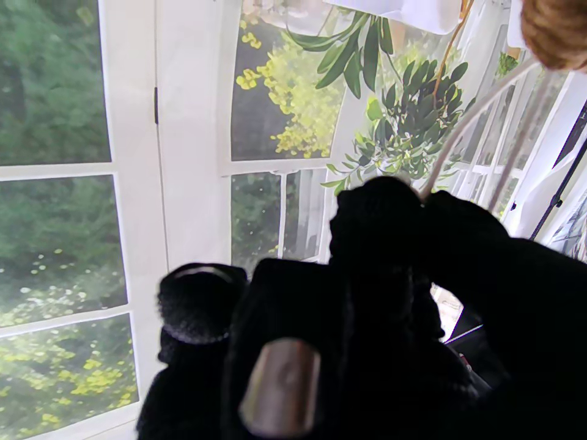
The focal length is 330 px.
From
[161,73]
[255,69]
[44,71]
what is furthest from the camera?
[255,69]

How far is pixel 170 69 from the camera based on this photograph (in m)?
0.38

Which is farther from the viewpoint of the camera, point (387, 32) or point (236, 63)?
point (387, 32)

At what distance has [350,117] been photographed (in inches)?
21.11

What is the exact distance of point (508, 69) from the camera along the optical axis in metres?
0.68

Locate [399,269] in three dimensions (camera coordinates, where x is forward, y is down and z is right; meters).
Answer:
(0.085, 0.013, 0.028)

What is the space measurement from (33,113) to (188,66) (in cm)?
15.2

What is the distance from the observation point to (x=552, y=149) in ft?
3.28

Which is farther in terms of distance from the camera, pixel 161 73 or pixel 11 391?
pixel 11 391

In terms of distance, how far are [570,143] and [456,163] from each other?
679 millimetres

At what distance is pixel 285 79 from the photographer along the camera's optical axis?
1.468 feet

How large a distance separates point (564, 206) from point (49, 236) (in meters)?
1.65

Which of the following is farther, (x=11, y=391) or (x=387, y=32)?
(x=387, y=32)

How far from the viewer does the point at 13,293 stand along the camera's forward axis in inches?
15.01

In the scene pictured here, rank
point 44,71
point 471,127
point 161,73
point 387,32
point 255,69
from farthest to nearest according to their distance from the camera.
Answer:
point 471,127, point 387,32, point 255,69, point 161,73, point 44,71

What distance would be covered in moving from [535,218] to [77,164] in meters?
1.50

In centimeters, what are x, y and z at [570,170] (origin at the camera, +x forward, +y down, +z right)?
(119.0, -19.5, 108.3)

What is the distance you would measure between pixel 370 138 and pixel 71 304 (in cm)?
49.2

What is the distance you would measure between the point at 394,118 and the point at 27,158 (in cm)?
50.9

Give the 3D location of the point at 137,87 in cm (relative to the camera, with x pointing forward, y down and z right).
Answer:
(36.6, -13.9, -16.1)

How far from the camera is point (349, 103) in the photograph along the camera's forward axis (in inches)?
20.57

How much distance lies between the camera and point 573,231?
4.985 ft

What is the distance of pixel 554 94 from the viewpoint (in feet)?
2.75
